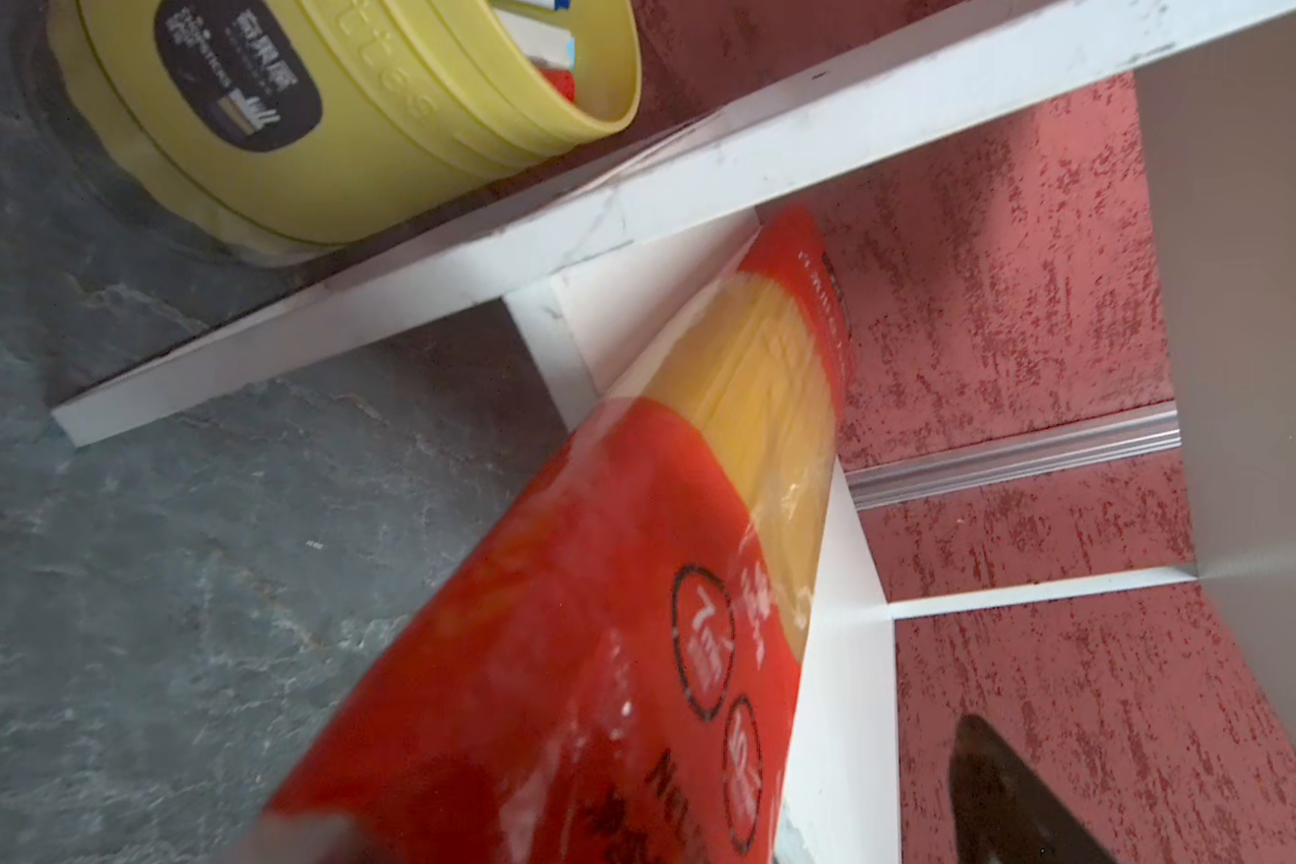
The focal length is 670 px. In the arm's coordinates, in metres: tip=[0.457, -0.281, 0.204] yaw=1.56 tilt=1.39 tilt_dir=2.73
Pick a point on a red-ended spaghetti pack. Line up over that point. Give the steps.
Red-ended spaghetti pack: pixel (525, 810)
Going straight down, the gripper lands at: (706, 763)
Gap right in the picture ≈ -0.033 m
Gap up in the picture ≈ -0.008 m
Picture right, in the arm's axes = (cos(yaw), sin(yaw)) = (cos(1.56), sin(1.56)) = (0.011, 1.000)
Picture up, in the arm's axes = (-sin(yaw), cos(yaw)) = (-1.000, 0.011)
Move = gap right × picture right + gap up × picture up = -0.033 × (0.011, 1.000) + (-0.008) × (-1.000, 0.011) = (0.008, -0.033) m
Target = tip + move = (0.457, -0.281) + (0.008, -0.033) = (0.465, -0.314) m
Distance to move = √(0.008² + (-0.033)²) = 0.034 m
Already lined up (within 0.02 m)? 0.034 ≥ 0.02, so no
